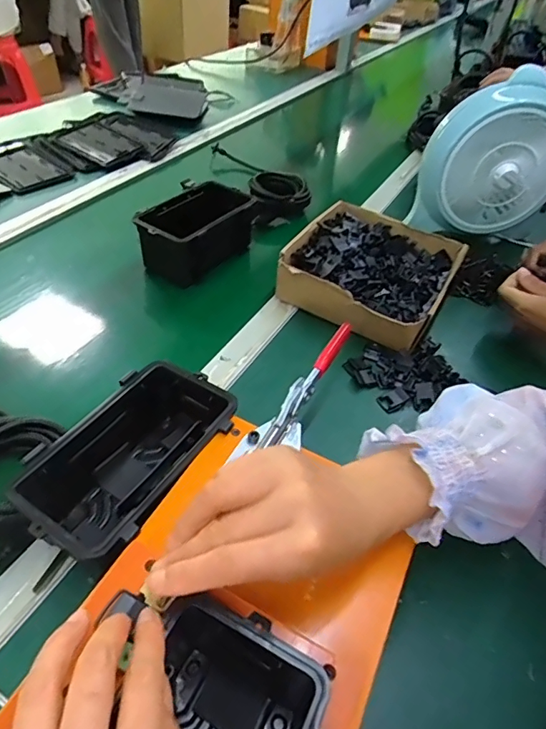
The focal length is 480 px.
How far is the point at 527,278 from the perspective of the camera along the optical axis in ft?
2.024

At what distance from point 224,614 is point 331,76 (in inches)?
62.74

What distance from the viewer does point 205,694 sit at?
31.2 cm

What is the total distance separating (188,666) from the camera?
324 millimetres

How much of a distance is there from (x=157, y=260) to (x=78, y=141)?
469mm

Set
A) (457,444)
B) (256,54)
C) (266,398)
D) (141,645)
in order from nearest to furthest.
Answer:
(141,645), (457,444), (266,398), (256,54)

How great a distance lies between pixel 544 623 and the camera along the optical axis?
1.265ft

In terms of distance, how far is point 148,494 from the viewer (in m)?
0.361

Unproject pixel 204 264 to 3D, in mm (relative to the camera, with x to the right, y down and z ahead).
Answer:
(-99, -144, 685)

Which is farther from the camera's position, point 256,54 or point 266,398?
point 256,54

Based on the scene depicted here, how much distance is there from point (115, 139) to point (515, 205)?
29.95 inches

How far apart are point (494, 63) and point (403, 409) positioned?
1078 mm

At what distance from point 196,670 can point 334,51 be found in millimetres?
1558

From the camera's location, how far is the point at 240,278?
2.501 ft

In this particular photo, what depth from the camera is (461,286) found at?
716 mm

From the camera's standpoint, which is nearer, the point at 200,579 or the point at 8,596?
the point at 200,579

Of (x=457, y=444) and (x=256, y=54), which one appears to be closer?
(x=457, y=444)

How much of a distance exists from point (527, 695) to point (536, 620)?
5.5 centimetres

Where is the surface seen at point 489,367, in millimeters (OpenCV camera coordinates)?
(286, 4, 628)

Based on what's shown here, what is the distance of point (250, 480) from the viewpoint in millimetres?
269

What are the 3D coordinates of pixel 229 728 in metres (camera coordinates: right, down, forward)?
(-0.027, 0.228, 0.302)

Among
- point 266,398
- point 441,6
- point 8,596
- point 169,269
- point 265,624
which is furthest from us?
point 441,6

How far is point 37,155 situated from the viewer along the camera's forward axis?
0.910 meters
